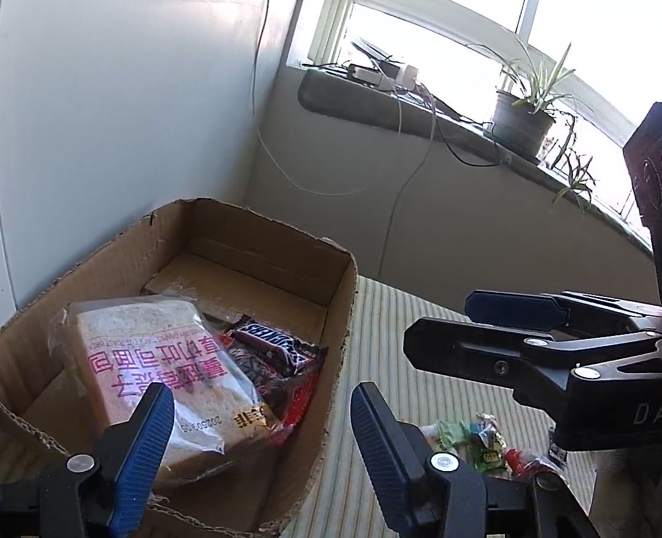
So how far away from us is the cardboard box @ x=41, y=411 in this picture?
0.16 metres.
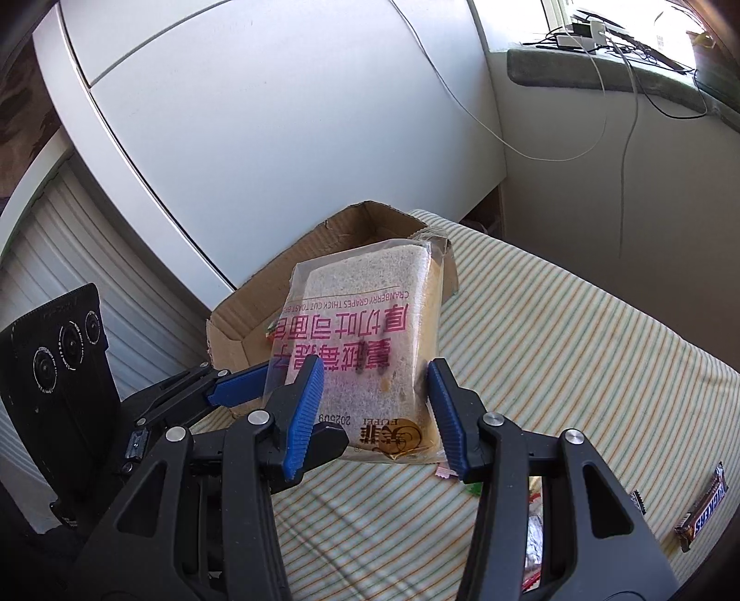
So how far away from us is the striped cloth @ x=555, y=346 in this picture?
0.21 metres.
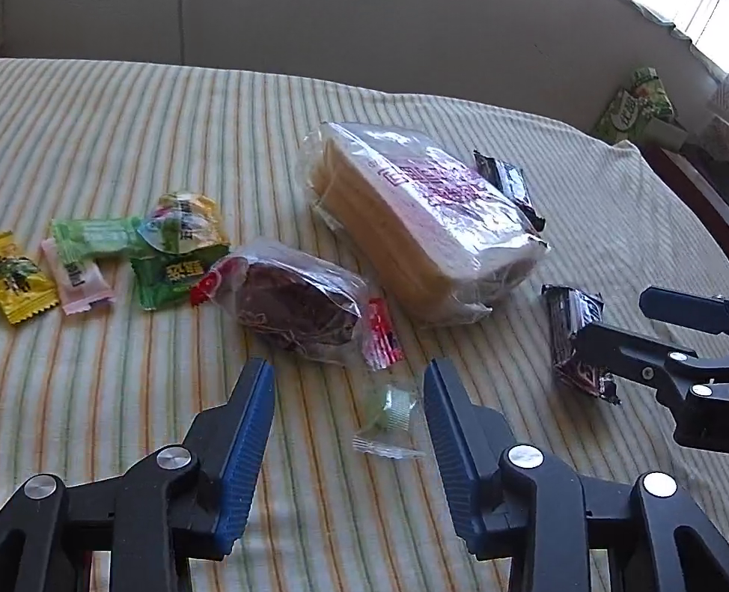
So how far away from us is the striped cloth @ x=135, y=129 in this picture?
0.23 metres.
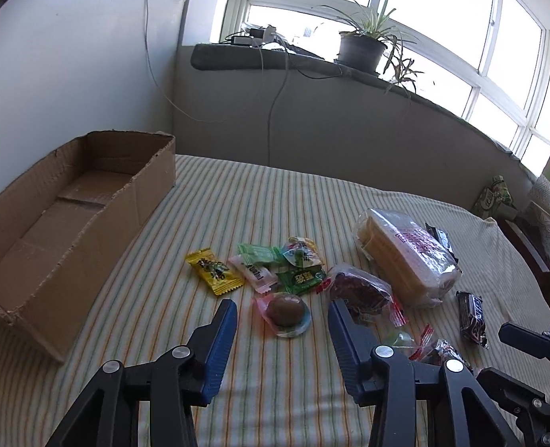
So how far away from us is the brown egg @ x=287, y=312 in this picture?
0.16 metres.
